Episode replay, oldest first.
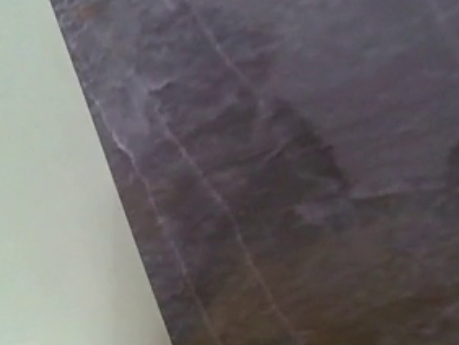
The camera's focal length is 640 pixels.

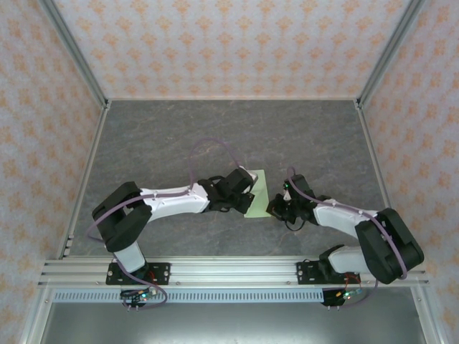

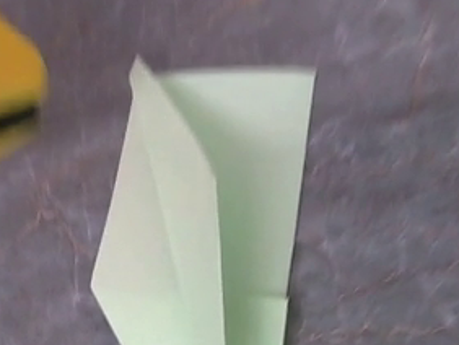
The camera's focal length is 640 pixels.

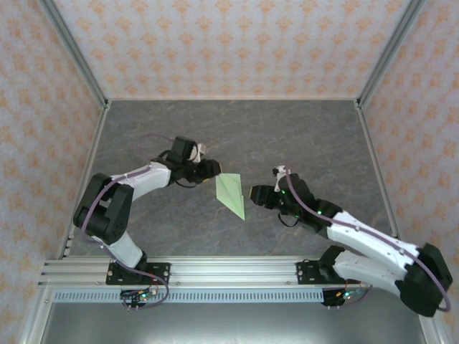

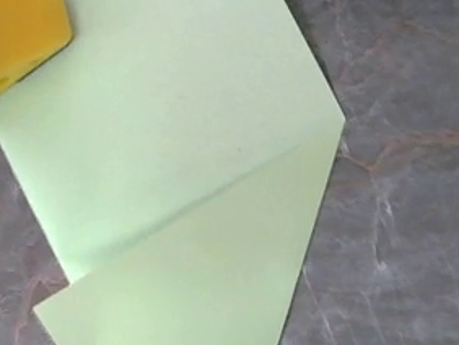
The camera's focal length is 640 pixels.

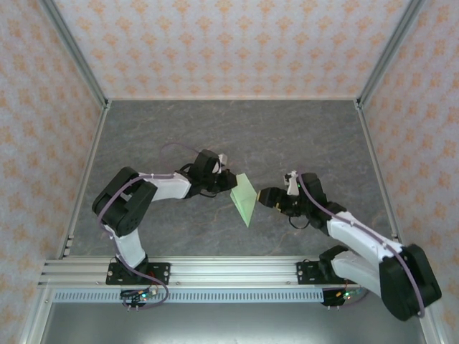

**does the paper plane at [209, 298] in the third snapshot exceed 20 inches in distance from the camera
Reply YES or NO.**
NO

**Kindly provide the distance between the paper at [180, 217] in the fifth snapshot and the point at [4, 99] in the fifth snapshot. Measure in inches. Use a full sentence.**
distance from the paper at [180, 217] in the fifth snapshot to the point at [4, 99] in the fifth snapshot is roughly 2.6 inches

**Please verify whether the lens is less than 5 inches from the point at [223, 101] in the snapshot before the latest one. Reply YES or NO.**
NO

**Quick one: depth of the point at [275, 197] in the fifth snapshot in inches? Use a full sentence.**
From where the picture was taken, the point at [275, 197] in the fifth snapshot is about 6.8 inches away.

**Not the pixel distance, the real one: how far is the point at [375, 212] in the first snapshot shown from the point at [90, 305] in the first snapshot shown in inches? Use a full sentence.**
As the crow flies, the point at [375, 212] in the first snapshot shown to the point at [90, 305] in the first snapshot shown is 1.8 inches.

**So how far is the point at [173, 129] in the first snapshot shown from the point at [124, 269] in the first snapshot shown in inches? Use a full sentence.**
The real-world distance between the point at [173, 129] in the first snapshot shown and the point at [124, 269] in the first snapshot shown is approximately 0.9 inches.

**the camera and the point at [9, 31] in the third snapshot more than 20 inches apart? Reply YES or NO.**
NO

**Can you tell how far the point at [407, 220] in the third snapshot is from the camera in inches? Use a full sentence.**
The point at [407, 220] in the third snapshot lies at roughly 9.0 inches from the camera.

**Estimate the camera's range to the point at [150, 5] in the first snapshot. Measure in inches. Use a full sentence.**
The range from the camera to the point at [150, 5] in the first snapshot is 2.9 inches.

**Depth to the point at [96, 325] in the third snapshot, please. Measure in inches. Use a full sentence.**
The camera is separated from the point at [96, 325] in the third snapshot by 10.8 inches.

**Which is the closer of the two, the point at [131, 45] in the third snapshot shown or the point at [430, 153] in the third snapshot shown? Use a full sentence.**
Of the point at [430, 153] in the third snapshot shown and the point at [131, 45] in the third snapshot shown, the one nearer the lens is the point at [430, 153] in the third snapshot shown.

